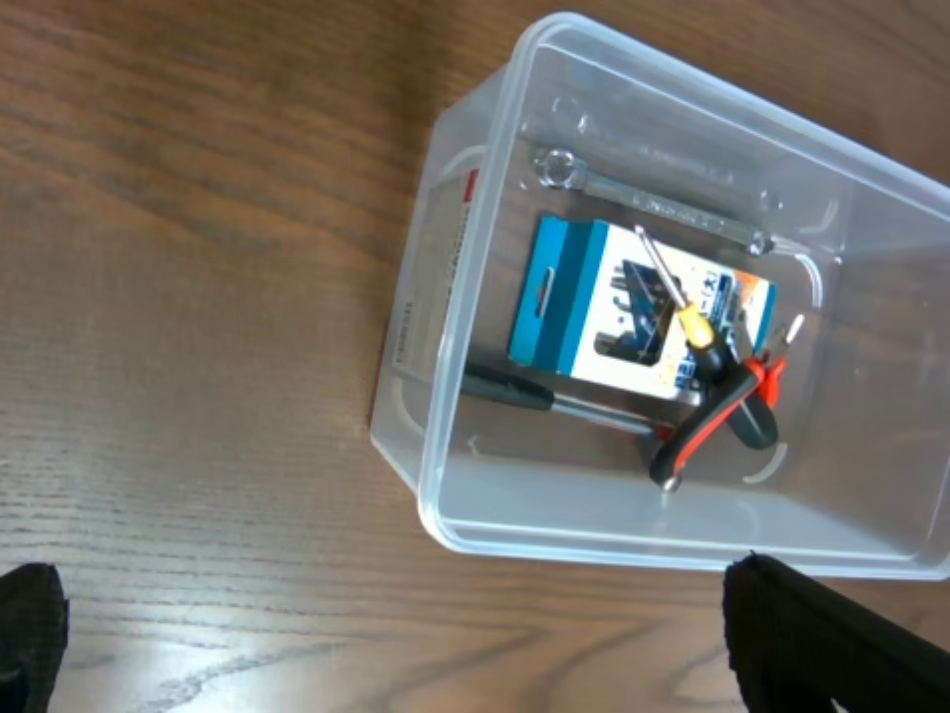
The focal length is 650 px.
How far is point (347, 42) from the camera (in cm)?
28.3
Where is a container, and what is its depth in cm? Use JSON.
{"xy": [905, 267], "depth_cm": 37.1}
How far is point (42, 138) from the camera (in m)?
0.24
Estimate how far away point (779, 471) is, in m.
0.41
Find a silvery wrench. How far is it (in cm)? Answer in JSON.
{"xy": [564, 172], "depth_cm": 32.9}
